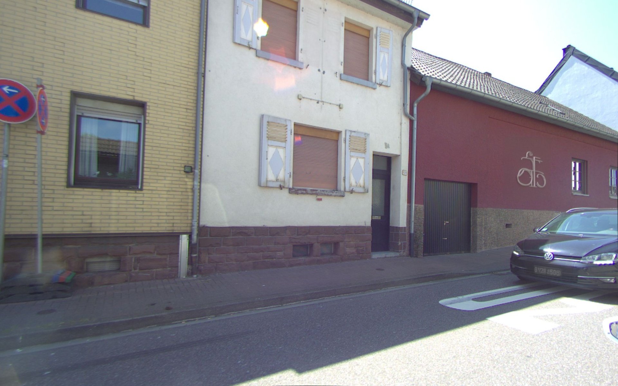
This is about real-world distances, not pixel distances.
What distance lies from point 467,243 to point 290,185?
6.64m

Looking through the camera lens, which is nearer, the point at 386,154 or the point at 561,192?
the point at 386,154

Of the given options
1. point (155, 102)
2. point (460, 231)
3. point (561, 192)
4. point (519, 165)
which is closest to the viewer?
point (155, 102)

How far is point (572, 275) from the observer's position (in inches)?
225

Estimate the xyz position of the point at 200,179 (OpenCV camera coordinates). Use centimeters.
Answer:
(-212, -30, 602)

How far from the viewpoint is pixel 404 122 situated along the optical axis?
8666 mm

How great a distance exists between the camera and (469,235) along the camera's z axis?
10327mm

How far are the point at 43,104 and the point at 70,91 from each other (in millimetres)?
401

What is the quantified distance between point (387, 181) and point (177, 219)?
5499 mm

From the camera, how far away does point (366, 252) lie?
7.90 metres

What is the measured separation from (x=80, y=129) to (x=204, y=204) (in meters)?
2.41

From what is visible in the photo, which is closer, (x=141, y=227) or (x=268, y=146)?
(x=141, y=227)

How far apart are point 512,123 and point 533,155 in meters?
2.14

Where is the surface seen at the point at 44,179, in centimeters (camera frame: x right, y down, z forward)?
(-402, -22, 478)

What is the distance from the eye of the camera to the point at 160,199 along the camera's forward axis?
5578 millimetres

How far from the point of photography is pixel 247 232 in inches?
250

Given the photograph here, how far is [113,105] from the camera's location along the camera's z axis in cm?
543

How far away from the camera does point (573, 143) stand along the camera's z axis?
13.8 metres

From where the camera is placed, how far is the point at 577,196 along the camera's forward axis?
45.5 feet

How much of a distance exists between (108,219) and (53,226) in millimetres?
718

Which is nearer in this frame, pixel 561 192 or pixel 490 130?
pixel 490 130

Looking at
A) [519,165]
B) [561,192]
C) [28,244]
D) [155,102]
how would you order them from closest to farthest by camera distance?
[28,244]
[155,102]
[519,165]
[561,192]

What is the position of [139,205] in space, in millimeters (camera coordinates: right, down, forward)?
(-2927, 158, 5409)
